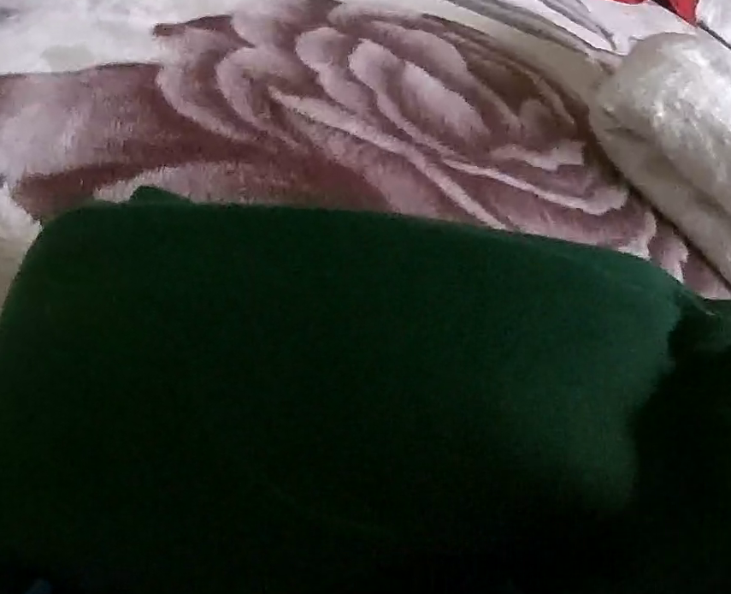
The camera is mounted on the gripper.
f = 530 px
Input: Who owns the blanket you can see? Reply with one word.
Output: Unknown
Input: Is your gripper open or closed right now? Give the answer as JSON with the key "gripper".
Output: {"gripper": "unknown"}
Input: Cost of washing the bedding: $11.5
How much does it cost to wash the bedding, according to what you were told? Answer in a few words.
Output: It costs $11.5.
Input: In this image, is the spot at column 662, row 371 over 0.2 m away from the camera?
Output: No.
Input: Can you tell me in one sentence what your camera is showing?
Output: A dark green fabric-like object fills the lower part of the view, in front of a plush blanket with a large pinkish-brown flower pattern and a pale, shiny, rounded item at the upper right.
